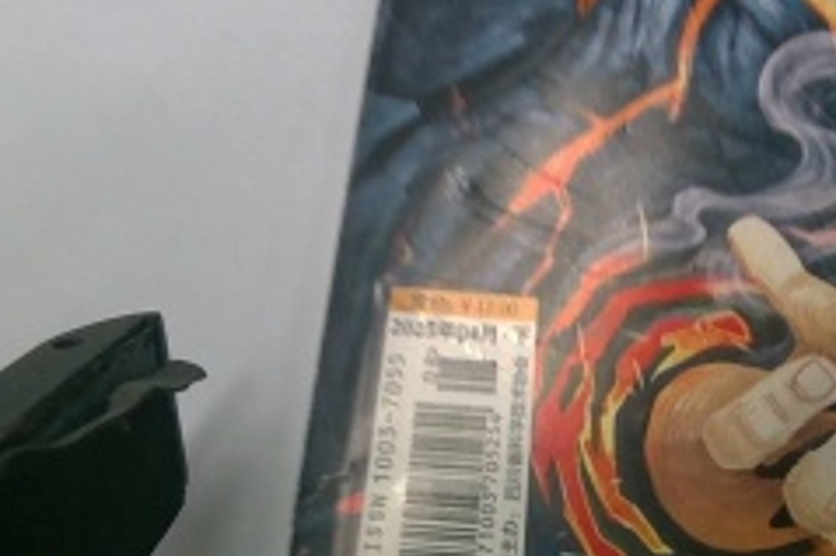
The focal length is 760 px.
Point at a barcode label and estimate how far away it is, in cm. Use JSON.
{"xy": [452, 452], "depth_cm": 9.5}
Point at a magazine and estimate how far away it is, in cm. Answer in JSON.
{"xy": [746, 351], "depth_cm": 9.9}
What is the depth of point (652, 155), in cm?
10.9
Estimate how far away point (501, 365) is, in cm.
9.8
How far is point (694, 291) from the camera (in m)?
0.101
